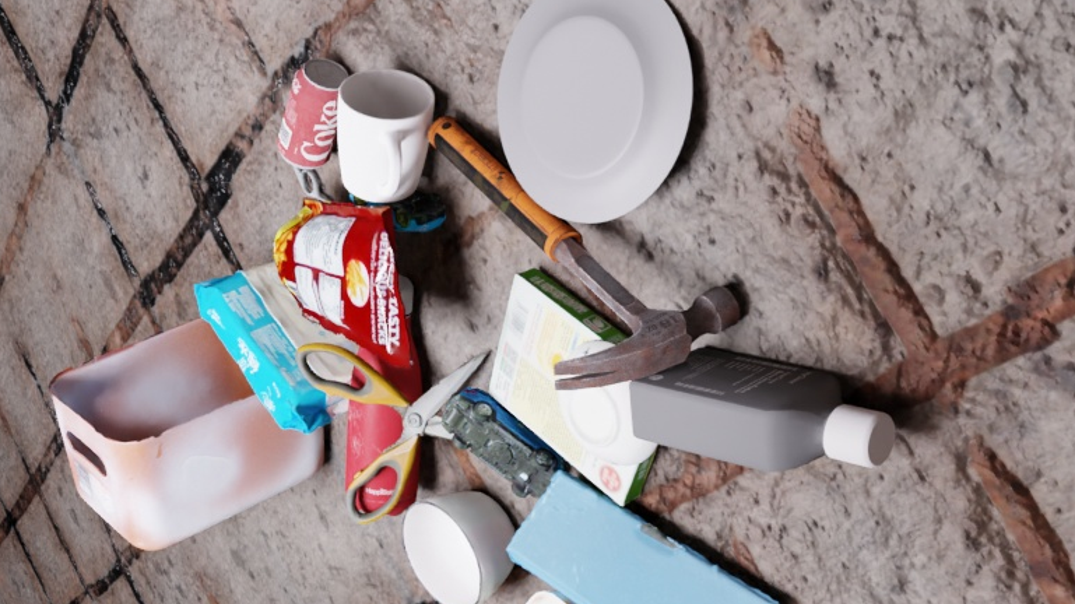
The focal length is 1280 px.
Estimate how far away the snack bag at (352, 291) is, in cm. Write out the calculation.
Edges: (383, 207), (383, 356)
Physical span ≈ 13.6 cm
Span in pixels = 356 - 207 = 149 px
Depth = focal length × physical span / span in pixels = 1280 × 13.6 / 149 = 116.8 cm
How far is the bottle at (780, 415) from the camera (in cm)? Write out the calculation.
Edges: (630, 387), (894, 440)
Physical span ≈ 18.3 cm
Span in pixels = √((894 - 630)² + (440 - 387)²) = 269 px
Depth = focal length × physical span / span in pixels = 1280 × 18.3 / 269 = 87.1 cm
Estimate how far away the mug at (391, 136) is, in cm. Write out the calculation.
Edges: (386, 69), (386, 203)
Physical span ≈ 11.5 cm
Span in pixels = 203 - 69 = 134 px
Depth = focal length × physical span / span in pixels = 1280 × 11.5 / 134 = 109.9 cm
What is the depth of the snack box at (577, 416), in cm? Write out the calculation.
Edges: (504, 317), (656, 453)
Physical span ≈ 16.9 cm
Span in pixels = √((656 - 504)² + (453 - 317)²) = 204 px
Depth = focal length × physical span / span in pixels = 1280 × 16.9 / 204 = 106.0 cm
